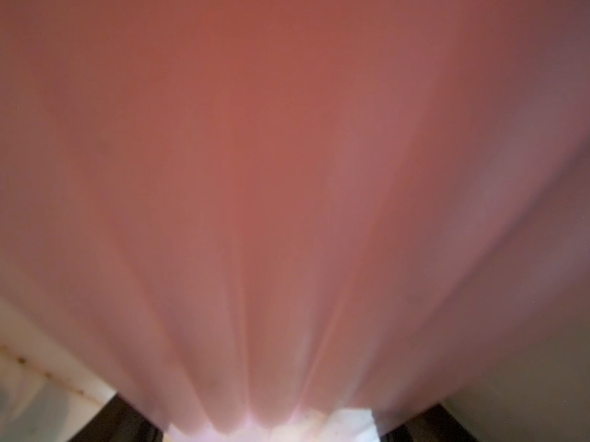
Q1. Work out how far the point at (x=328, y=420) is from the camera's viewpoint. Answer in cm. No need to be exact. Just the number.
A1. 8

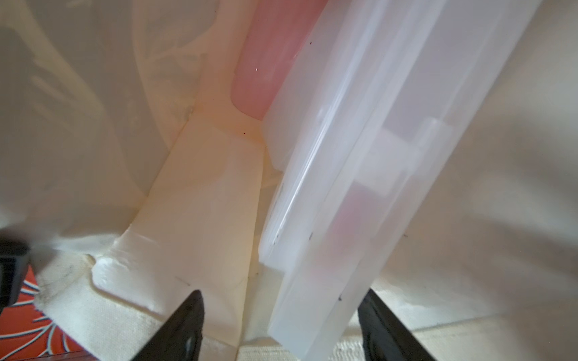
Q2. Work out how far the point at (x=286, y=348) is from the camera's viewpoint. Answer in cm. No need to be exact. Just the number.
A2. 11

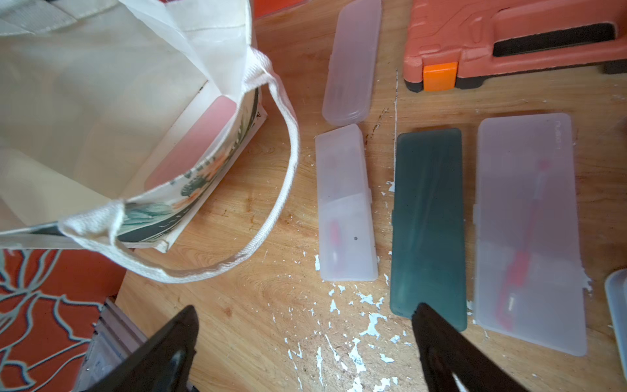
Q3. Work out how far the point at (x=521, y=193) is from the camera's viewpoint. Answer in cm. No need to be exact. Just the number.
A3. 21

